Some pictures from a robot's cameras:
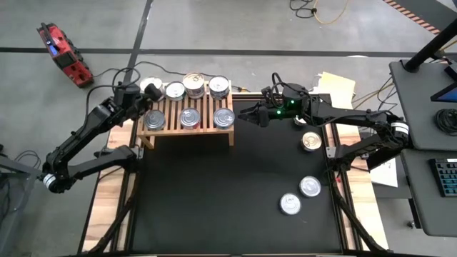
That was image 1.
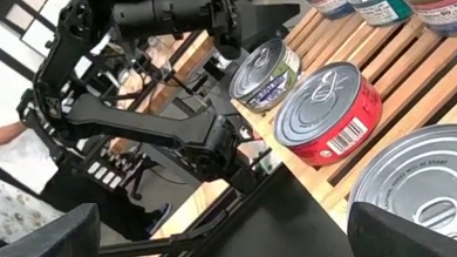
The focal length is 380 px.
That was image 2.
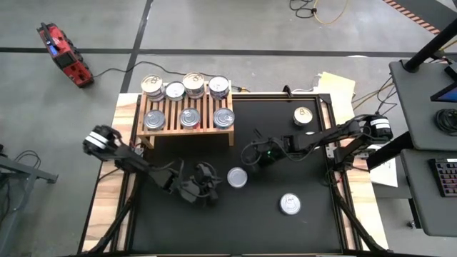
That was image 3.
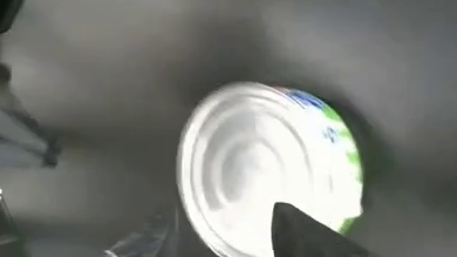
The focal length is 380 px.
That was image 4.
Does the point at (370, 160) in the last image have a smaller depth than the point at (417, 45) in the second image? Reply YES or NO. YES
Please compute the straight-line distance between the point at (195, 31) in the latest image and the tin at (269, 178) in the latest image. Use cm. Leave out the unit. 11.8
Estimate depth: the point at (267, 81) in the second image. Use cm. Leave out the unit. 42.7
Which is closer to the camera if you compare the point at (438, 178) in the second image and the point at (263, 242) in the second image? point at (438, 178) in the second image
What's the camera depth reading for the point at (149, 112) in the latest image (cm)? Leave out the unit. 27.6
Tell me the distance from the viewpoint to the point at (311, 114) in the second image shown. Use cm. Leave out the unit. 32.1
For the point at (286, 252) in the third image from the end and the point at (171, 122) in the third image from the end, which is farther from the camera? point at (171, 122) in the third image from the end
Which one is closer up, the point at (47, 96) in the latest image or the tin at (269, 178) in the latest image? tin at (269, 178) in the latest image
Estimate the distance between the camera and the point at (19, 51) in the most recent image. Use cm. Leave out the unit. 43.4
